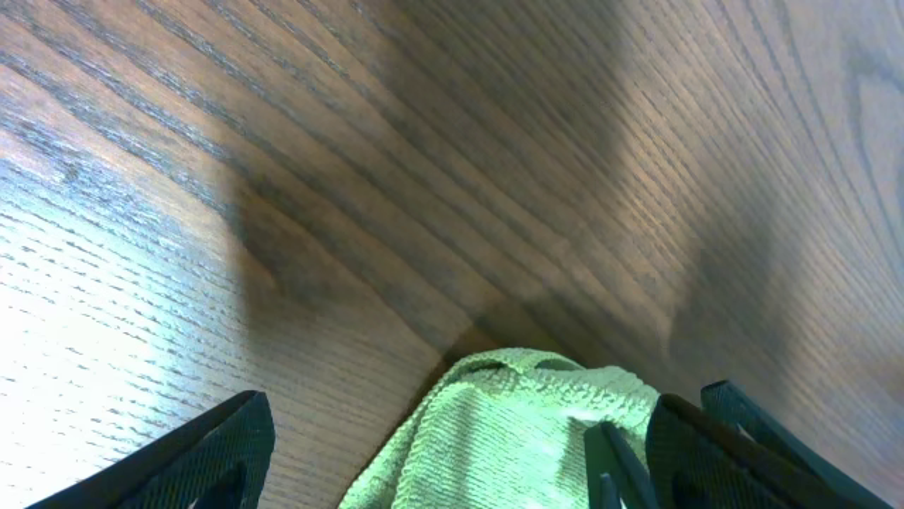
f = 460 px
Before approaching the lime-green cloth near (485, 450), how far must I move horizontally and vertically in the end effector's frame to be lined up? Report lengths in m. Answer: right: 0.012 meters, down: 0.073 meters
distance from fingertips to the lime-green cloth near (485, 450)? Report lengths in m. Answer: 0.091 meters
